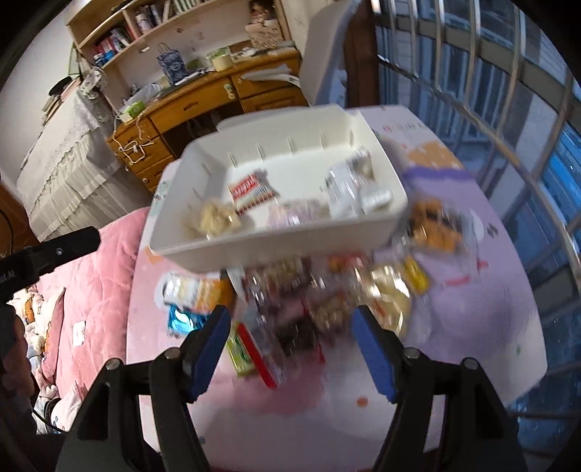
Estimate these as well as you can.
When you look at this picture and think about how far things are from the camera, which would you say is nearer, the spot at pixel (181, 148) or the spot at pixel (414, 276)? The spot at pixel (414, 276) is closer to the camera.
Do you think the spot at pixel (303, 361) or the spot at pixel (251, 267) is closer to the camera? Pretty sure it's the spot at pixel (303, 361).
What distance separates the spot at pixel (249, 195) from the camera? Maybe 13.6 in.
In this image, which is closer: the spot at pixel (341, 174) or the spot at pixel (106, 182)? Pretty sure it's the spot at pixel (341, 174).
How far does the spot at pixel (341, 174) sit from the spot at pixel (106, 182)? Straight line: 57.6 in.
